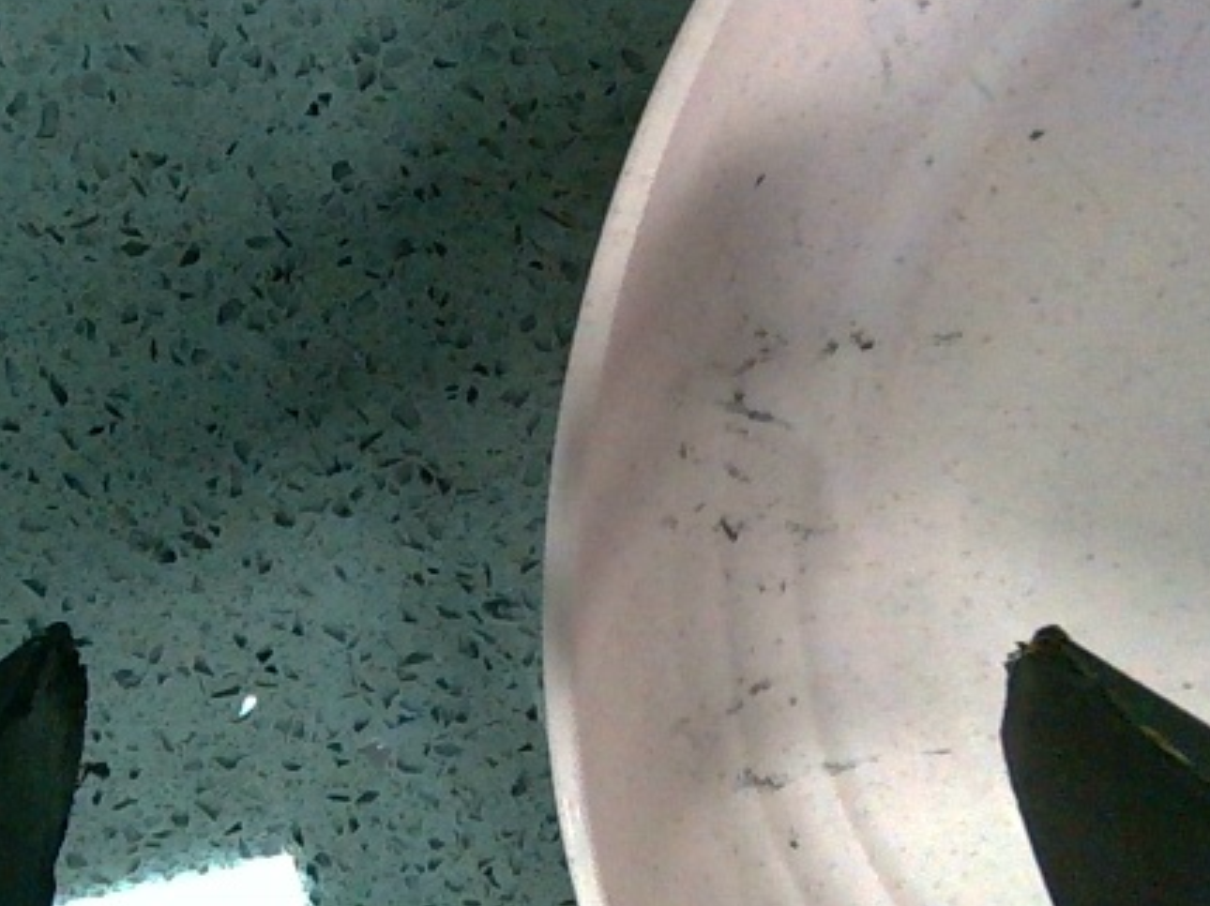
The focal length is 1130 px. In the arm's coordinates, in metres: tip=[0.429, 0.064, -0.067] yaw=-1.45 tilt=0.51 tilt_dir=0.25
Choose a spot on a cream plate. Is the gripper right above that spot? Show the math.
Cream plate: pixel (960, 339)
Going straight down, the gripper lands at: (541, 668)
Gap right in the image: about 0.045 m
Gap up in the image: about 0.032 m
Image right, in the arm's axes = (cos(yaw), sin(yaw)) = (cos(-1.45), sin(-1.45)) = (0.121, -0.993)
Image up, in the arm's axes = (-sin(yaw), cos(yaw)) = (0.993, 0.121)
Move = gap right * image right + gap up * image up = 0.045 * (0.121, -0.993) + 0.032 * (0.993, 0.121) = (0.037, -0.041) m
Goal = tip + move = (0.429, 0.064) + (0.037, -0.041) = (0.466, 0.023) m
Length of the move = sqrt(0.037^2 + (-0.041)^2) = 0.055 m
Lined up (within 0.02 m)? 0.055 >= 0.02, so no
